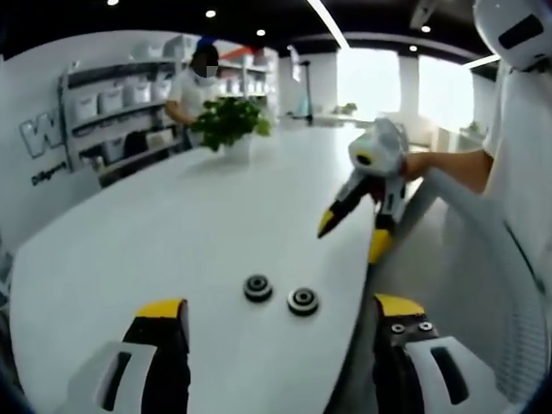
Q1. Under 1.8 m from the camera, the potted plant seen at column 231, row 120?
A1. yes

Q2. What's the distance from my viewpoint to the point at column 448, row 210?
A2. Roughly 0.21 m.

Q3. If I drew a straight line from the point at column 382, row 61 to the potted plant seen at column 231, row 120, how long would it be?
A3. I get 5.01 m.

